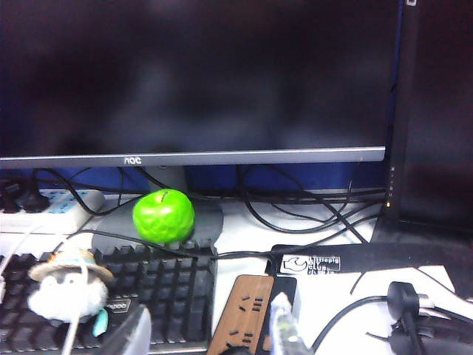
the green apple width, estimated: 8.0cm
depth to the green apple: 43.1cm
